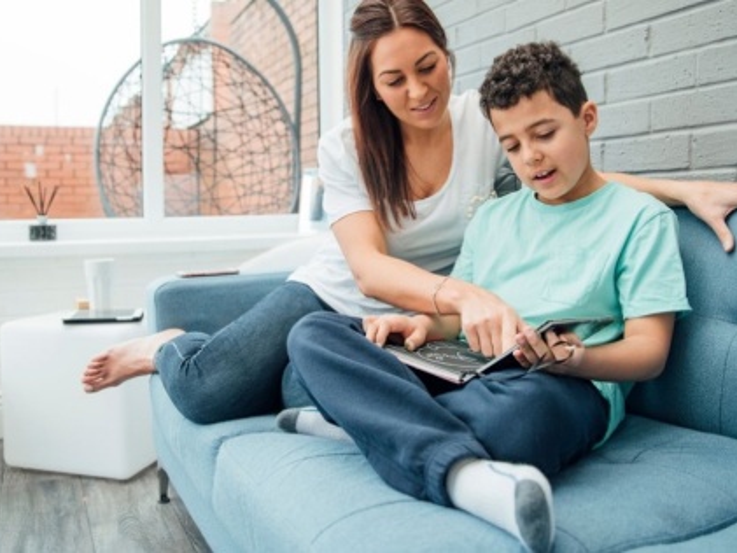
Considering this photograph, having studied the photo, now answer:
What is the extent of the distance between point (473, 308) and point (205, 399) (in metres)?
0.62

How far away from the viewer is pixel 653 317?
126 cm

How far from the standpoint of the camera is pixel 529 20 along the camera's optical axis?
87.8 inches

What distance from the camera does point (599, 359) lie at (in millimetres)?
1178

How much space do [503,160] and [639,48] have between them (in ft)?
1.46

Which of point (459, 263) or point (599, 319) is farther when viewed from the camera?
point (459, 263)

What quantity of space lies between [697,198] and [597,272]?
25cm

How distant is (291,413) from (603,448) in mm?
536

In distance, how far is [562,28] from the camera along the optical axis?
2090 millimetres

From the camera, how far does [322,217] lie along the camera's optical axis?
2955 millimetres

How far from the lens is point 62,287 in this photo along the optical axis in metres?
2.90

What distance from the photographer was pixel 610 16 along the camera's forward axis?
6.33ft

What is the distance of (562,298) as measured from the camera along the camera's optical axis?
1335 mm

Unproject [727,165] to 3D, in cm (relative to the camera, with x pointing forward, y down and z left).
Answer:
(166, -23, -74)

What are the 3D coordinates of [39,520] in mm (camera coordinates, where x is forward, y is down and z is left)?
(2015, 629, 847)

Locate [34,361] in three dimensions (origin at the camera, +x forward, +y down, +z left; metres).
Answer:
(2.33, 0.25, 1.00)

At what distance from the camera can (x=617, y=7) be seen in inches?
75.2

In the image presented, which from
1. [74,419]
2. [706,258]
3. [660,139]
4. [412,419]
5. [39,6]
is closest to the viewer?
[412,419]

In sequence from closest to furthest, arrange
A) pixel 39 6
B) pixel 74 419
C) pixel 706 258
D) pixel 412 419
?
pixel 412 419, pixel 706 258, pixel 74 419, pixel 39 6

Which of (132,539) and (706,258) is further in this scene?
(132,539)

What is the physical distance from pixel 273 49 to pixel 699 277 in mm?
2612

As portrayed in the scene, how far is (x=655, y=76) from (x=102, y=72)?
222cm

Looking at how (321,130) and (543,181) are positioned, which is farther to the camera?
(321,130)
